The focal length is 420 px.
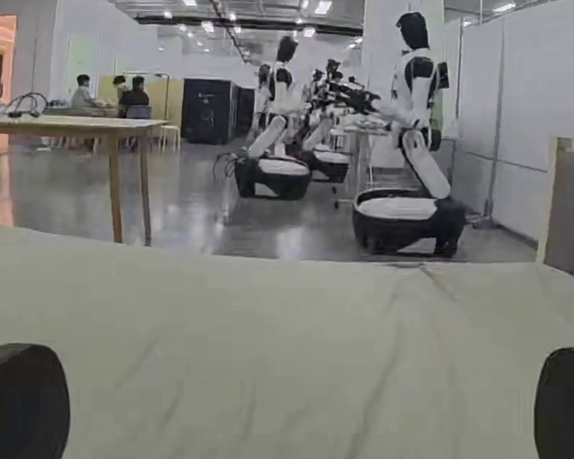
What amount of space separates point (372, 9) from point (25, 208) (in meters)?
5.124

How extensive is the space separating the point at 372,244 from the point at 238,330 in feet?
6.408

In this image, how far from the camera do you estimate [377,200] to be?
2596mm

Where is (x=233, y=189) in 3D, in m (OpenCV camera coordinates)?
(-0.559, -0.405, 4.307)

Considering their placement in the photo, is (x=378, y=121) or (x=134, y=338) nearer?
(x=134, y=338)

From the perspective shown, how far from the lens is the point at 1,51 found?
19.021 ft

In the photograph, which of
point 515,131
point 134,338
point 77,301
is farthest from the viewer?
point 515,131

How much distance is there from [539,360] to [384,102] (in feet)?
6.290

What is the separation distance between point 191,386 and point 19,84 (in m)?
7.296

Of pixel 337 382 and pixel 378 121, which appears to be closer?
pixel 337 382

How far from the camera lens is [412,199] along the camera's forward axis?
2.540 meters

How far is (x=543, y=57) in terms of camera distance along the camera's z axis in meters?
2.416

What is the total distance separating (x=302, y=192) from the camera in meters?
4.015

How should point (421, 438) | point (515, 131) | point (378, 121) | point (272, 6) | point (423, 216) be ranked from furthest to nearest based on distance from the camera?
point (272, 6), point (378, 121), point (515, 131), point (423, 216), point (421, 438)

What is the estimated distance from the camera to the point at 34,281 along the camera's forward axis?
0.815 meters

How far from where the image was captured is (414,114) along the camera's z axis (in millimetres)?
2311

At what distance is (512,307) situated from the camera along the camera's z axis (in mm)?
827

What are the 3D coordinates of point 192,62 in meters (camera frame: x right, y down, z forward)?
(-1.791, -3.044, 7.148)

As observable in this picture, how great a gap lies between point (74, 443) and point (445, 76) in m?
2.580

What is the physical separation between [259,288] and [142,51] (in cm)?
783.7

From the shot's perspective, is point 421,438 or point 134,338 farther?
point 134,338

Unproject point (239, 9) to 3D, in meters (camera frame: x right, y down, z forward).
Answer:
(-0.984, -4.276, 7.375)

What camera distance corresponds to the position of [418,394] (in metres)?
0.565
